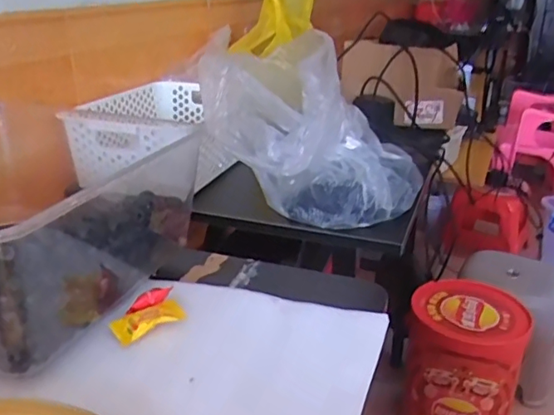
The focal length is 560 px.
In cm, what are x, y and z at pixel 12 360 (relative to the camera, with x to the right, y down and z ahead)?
(-19.5, 11.3, 41.4)

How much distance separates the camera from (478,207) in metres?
2.37

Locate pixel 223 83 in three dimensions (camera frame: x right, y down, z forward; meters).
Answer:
(-0.064, -0.150, 0.674)

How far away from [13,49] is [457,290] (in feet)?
3.71

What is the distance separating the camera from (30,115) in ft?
2.42

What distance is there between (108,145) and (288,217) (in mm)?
267

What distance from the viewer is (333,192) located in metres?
0.69

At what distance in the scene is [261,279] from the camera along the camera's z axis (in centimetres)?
60.9

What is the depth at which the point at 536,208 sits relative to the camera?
7.360 feet

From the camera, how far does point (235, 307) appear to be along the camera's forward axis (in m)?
0.51

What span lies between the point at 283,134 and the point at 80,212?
1.123ft

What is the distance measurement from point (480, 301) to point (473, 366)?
203 millimetres

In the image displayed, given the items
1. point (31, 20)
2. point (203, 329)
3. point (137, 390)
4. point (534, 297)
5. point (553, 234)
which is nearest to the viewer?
point (137, 390)

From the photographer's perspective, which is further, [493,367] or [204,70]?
[493,367]

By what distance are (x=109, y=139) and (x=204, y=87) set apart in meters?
0.17

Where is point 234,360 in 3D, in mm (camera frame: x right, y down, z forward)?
(-34, 124, 453)

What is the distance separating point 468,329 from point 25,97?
3.346 ft

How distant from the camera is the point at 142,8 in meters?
1.01

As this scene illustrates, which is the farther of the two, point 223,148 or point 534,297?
point 534,297

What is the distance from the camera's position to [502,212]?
238.7 cm

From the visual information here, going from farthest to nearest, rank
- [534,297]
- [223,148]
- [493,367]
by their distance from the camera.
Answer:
[534,297] > [493,367] > [223,148]

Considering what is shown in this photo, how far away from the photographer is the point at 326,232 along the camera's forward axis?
0.71 metres

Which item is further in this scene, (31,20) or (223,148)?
(31,20)
